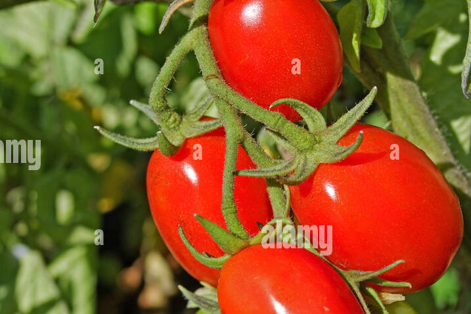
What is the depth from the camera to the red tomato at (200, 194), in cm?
49.0
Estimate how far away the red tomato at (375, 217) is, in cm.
48.3
